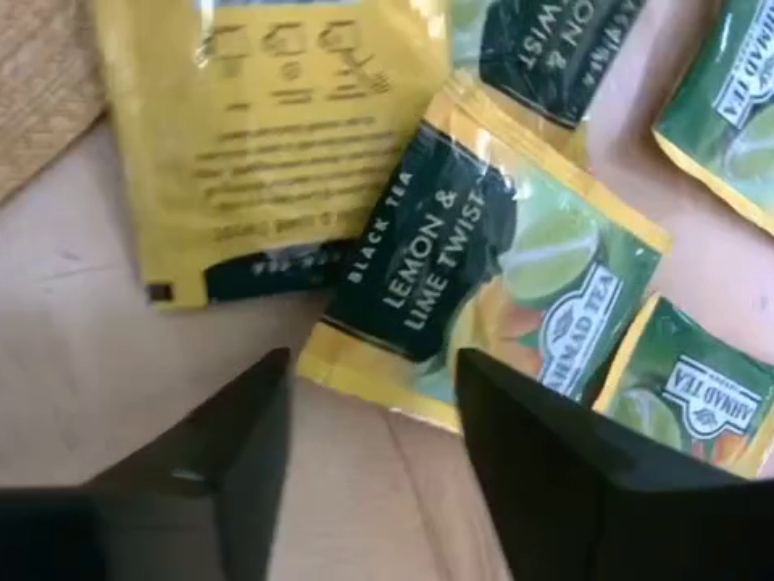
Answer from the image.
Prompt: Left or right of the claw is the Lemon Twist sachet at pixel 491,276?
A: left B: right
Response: B

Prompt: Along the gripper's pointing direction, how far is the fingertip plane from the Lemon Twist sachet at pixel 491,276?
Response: 1.0 cm

